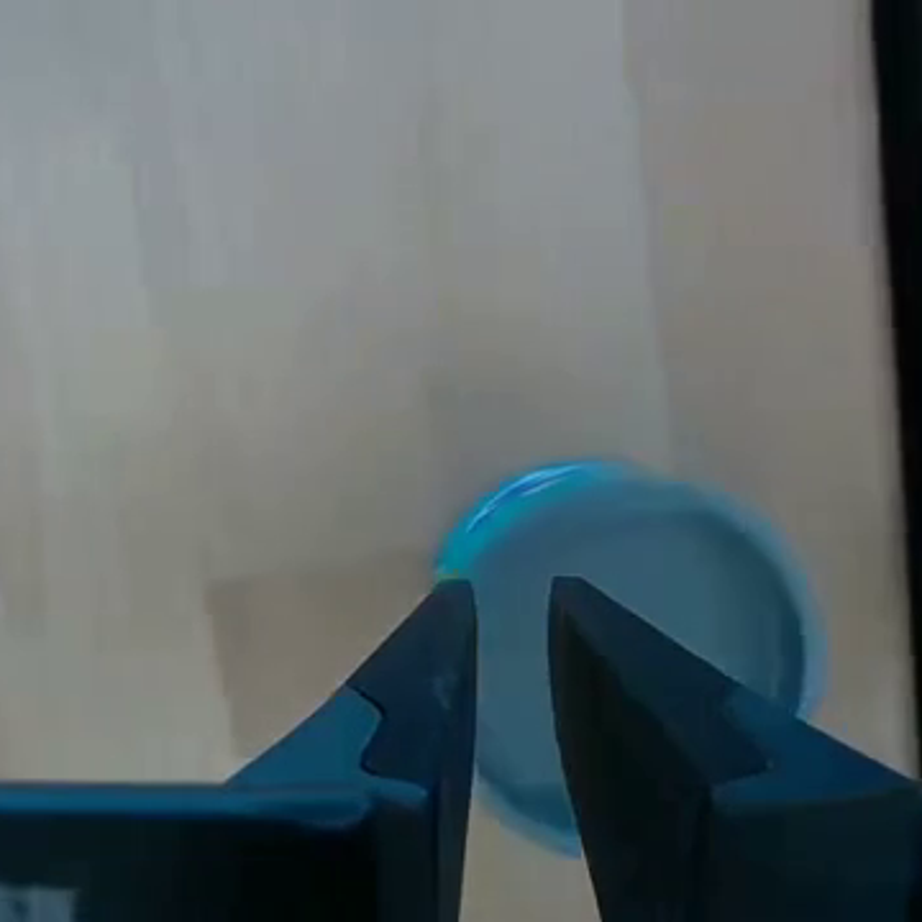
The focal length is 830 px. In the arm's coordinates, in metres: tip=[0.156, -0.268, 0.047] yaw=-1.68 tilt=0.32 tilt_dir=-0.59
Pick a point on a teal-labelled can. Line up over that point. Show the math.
Teal-labelled can: pixel (590, 521)
Going straight down, the gripper lands at: (434, 548)
Gap right in the picture ~ 0.027 m
Gap up in the picture ~ 0.006 m
Picture right, in the arm's axes = (cos(yaw), sin(yaw)) = (cos(-1.68), sin(-1.68)) = (-0.109, -0.994)
Picture up, in the arm's axes = (-sin(yaw), cos(yaw)) = (0.994, -0.109)
Move = gap right * picture right + gap up * picture up = 0.027 * (-0.109, -0.994) + 0.006 * (0.994, -0.109) = (0.003, -0.027) m
Goal = tip + move = (0.156, -0.268) + (0.003, -0.027) = (0.159, -0.295) m
Distance to move = sqrt(0.003**2 + (-0.027)**2) = 0.027 m
Lined up before moving (within 0.02 m)? 0.027 >= 0.02, so no
